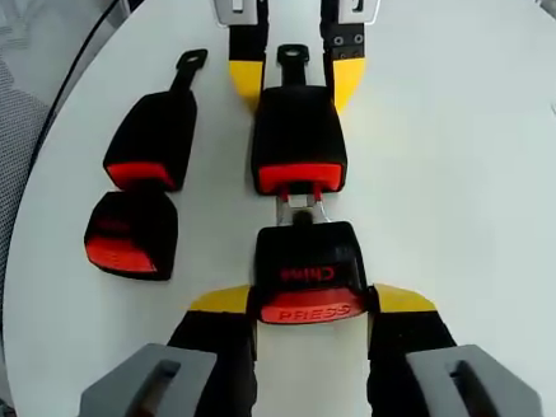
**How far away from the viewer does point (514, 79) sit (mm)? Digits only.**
207

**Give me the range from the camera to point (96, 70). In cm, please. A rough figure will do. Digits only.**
25

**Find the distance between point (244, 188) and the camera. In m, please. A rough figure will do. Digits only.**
0.17

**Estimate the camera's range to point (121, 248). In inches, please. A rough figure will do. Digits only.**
5

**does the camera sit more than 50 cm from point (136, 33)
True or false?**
False.

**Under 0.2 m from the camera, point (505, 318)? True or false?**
True.

